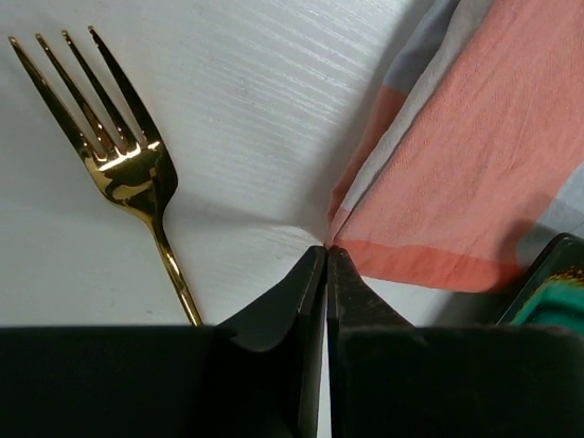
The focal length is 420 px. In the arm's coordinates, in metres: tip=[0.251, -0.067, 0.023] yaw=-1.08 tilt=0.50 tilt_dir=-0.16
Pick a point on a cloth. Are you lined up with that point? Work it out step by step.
Cloth: at (545, 134)
Where the gripper would land: (315, 235)
Gap right in the picture: about 0.093 m
Gap up in the picture: about 0.033 m
Picture right, in the arm's axes = (cos(yaw), sin(yaw)) = (cos(-1.08), sin(-1.08)) = (0.471, -0.882)
Picture up, in the arm's axes = (-sin(yaw), cos(yaw)) = (0.882, 0.471)
Move = gap right * picture right + gap up * picture up = 0.093 * (0.471, -0.882) + 0.033 * (0.882, 0.471) = (0.073, -0.066) m
Goal = tip + move = (0.251, -0.067) + (0.073, -0.066) = (0.324, -0.133) m
Distance to move = sqrt(0.073^2 + (-0.066)^2) = 0.098 m
Lined up (within 0.02 m)? 0.098 >= 0.02, so no
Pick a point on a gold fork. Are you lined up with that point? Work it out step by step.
Gold fork: at (133, 172)
Where the gripper would land: (315, 235)
Gap right in the picture: about -0.057 m
Gap up in the picture: about 0.036 m
Picture right, in the arm's axes = (cos(yaw), sin(yaw)) = (cos(-1.08), sin(-1.08)) = (0.471, -0.882)
Picture up, in the arm's axes = (-sin(yaw), cos(yaw)) = (0.882, 0.471)
Move = gap right * picture right + gap up * picture up = -0.057 * (0.471, -0.882) + 0.036 * (0.882, 0.471) = (0.005, 0.067) m
Goal = tip + move = (0.251, -0.067) + (0.005, 0.067) = (0.256, 0.000) m
Distance to move = sqrt(0.005^2 + 0.067^2) = 0.067 m
Lined up (within 0.02 m)? 0.067 >= 0.02, so no
